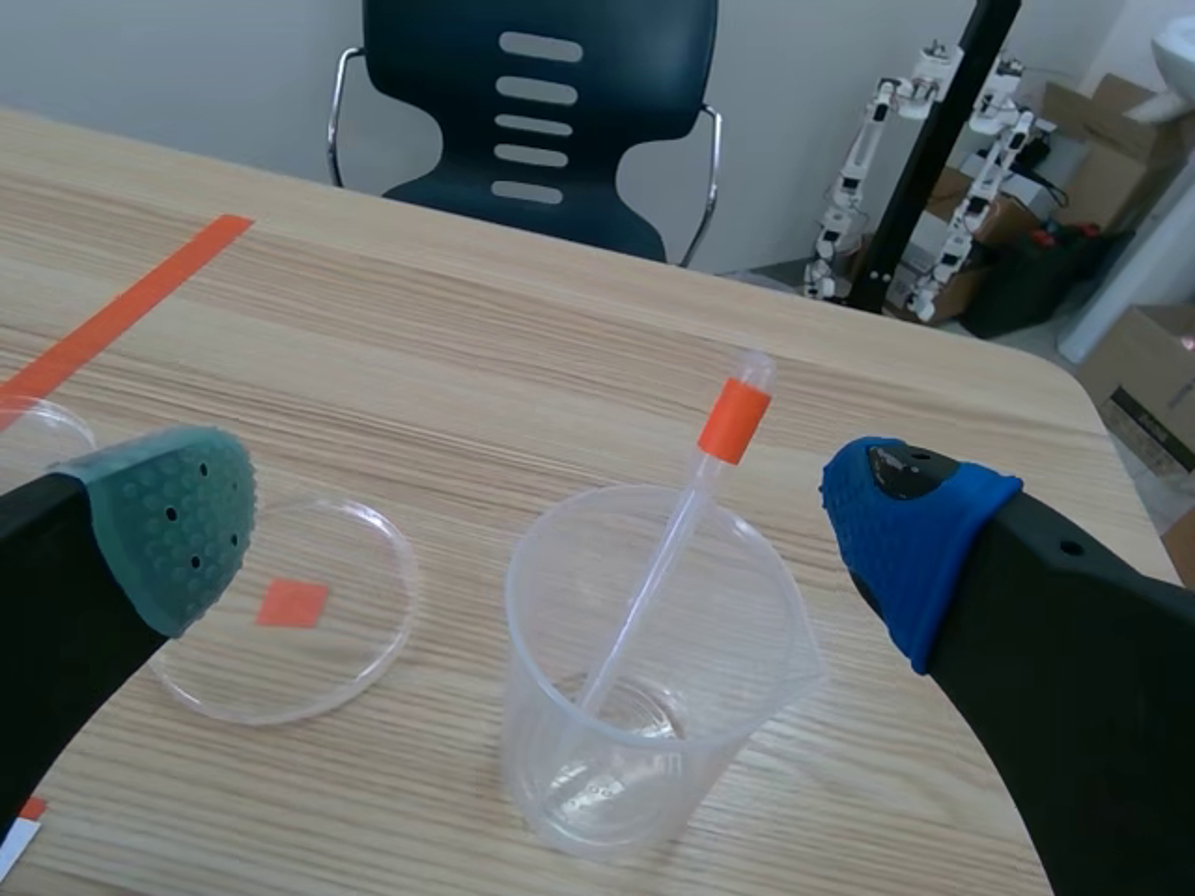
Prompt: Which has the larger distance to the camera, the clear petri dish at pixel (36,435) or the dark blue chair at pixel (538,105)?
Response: the dark blue chair

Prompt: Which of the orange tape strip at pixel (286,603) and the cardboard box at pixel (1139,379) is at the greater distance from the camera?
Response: the cardboard box

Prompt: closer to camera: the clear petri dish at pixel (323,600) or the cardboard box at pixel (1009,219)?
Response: the clear petri dish

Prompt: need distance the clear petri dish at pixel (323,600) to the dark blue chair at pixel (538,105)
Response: ~92 cm

